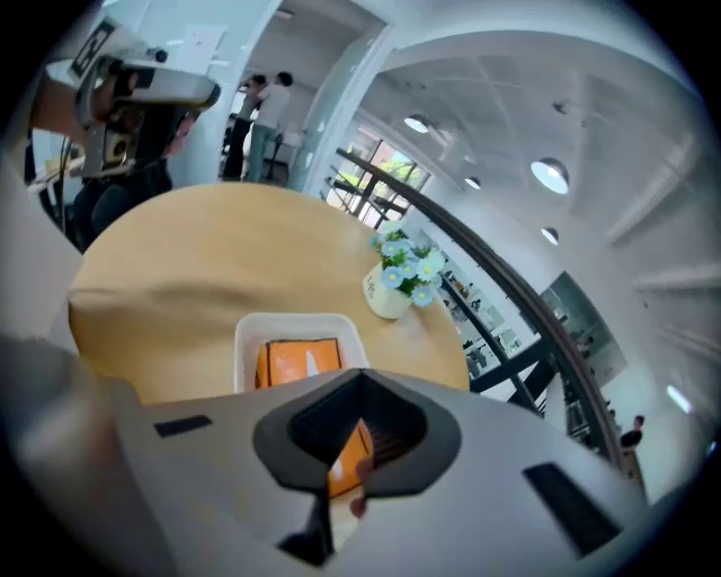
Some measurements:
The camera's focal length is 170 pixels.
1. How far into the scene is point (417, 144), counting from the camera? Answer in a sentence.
Point (417, 144) sits about 3.61 meters away.
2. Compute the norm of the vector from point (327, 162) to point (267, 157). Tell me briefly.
Looks like 1.95 meters.
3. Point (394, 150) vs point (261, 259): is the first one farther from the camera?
yes
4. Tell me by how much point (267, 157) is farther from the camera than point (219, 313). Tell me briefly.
Roughly 2.15 meters farther from the camera.
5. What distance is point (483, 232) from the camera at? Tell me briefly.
About 4.76 meters.
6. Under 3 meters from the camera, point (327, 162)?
yes
